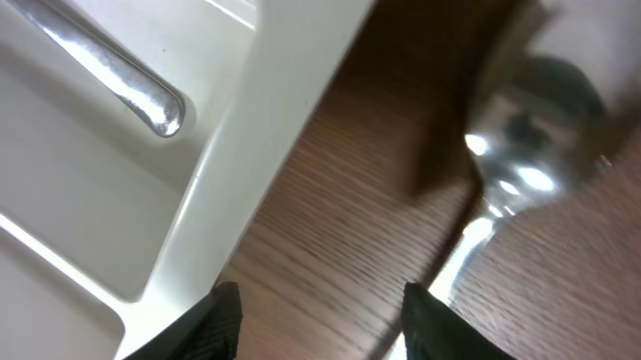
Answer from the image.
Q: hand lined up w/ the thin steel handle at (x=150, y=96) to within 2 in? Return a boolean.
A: False
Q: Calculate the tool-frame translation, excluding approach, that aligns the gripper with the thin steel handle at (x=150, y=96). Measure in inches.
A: 2.6 in to the left / 1.9 in up
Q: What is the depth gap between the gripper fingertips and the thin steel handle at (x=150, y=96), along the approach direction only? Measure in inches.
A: 2.3 in
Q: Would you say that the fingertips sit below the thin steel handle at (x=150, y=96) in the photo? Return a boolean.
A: True
